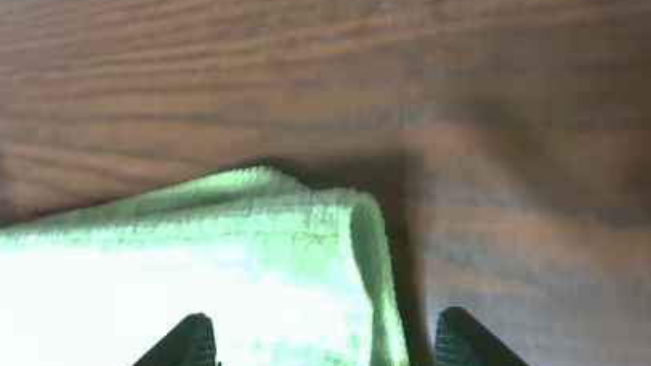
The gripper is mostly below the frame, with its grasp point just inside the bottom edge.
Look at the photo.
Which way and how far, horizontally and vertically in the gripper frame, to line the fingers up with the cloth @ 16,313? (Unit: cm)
13.2 to the left; 8.5 down

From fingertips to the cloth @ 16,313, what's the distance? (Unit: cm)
19.0

